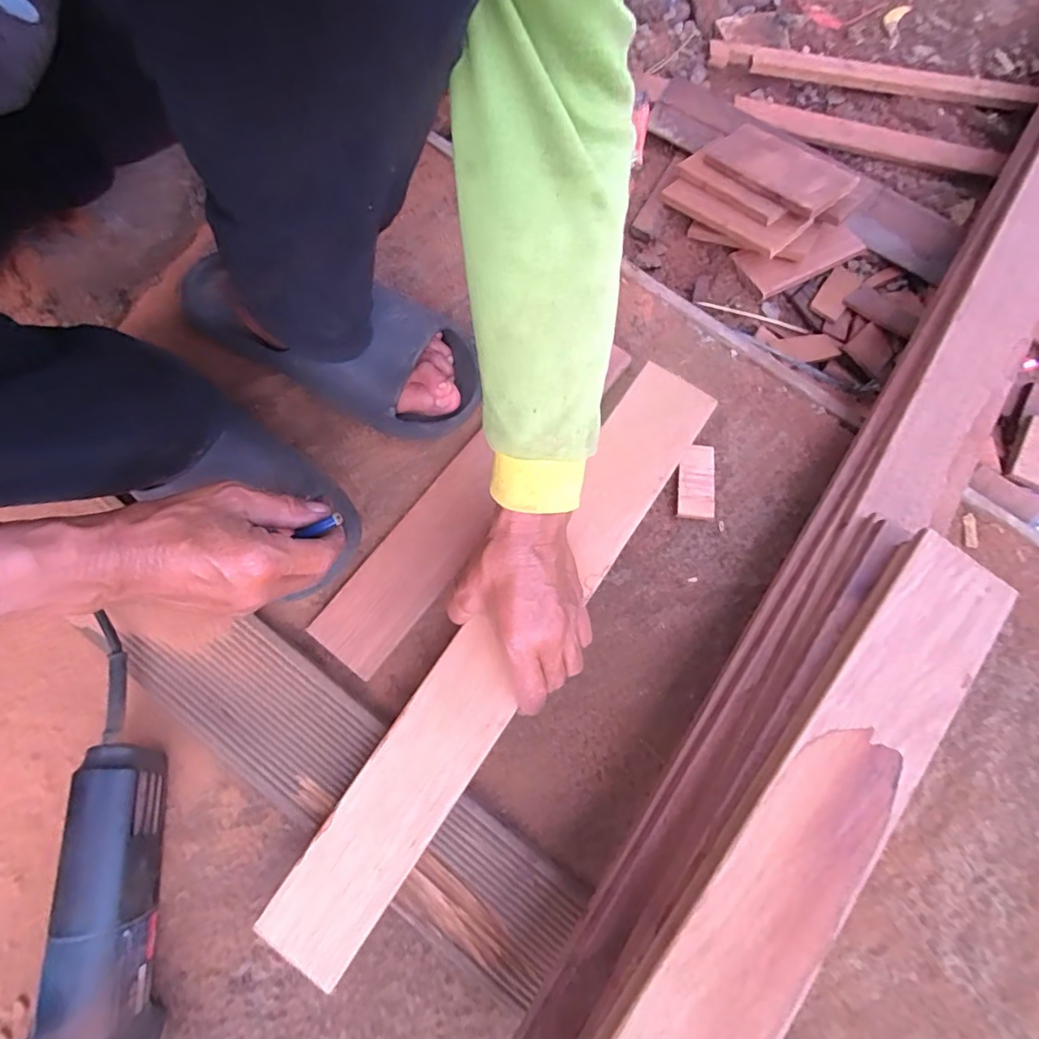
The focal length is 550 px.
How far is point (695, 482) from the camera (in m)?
0.475
